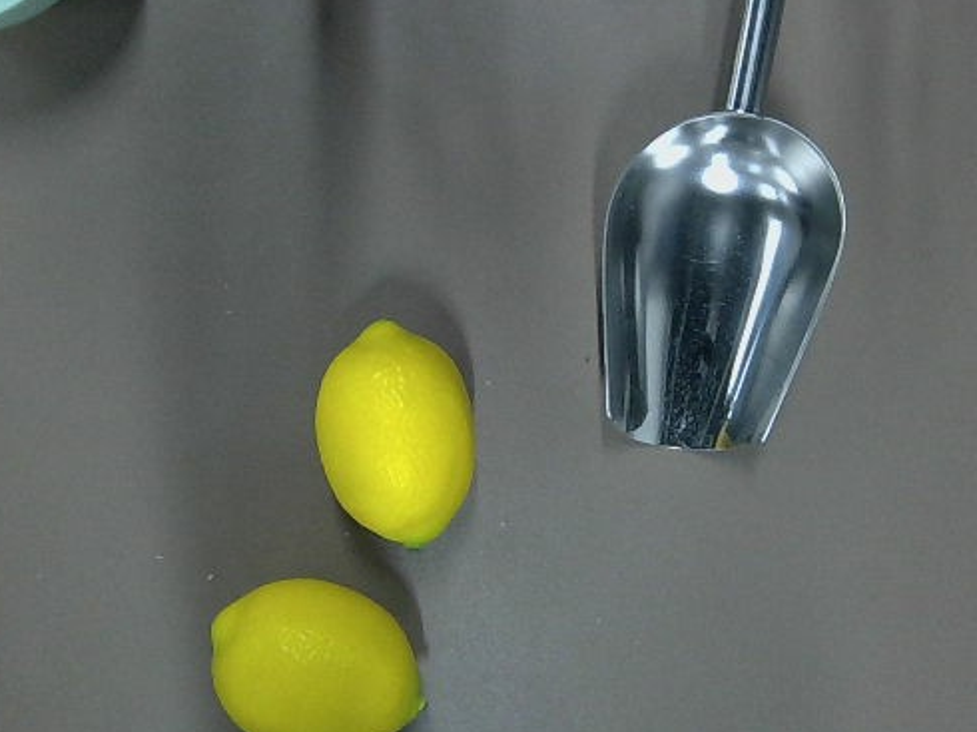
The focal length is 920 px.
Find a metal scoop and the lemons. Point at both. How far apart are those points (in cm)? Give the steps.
Metal scoop: pixel (722, 302), depth ≈ 38.6 cm
Lemons: pixel (397, 433), depth ≈ 35.7 cm
Offset in the image plane ≈ 14.3 cm
Depth offset = 38.6 − 35.7 = 2.9 cm
Straight-line distance = √(offset in the image plane² + depth offset²) = √(14.3² + 2.9²) = 14.6 cm
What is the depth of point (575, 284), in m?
0.415
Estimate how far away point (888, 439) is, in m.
0.416
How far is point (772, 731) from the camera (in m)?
0.418
